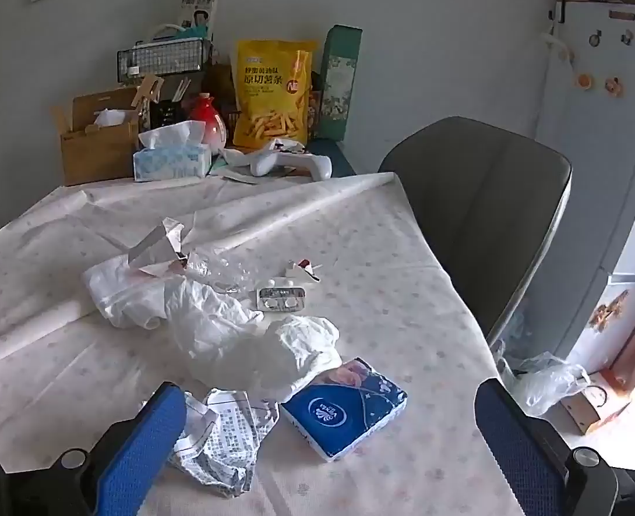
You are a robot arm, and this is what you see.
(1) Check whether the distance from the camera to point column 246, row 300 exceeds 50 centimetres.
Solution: No
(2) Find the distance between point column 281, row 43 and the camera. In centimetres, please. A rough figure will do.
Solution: About 76 centimetres.
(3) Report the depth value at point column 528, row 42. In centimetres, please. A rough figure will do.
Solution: I'd estimate 93 centimetres.
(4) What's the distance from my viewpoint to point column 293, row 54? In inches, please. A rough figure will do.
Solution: It's roughly 30 inches from the lens.
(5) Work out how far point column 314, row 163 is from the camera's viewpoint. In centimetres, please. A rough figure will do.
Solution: 65 centimetres.
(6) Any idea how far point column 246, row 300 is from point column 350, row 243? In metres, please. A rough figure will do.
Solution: Around 0.19 metres, point to point.
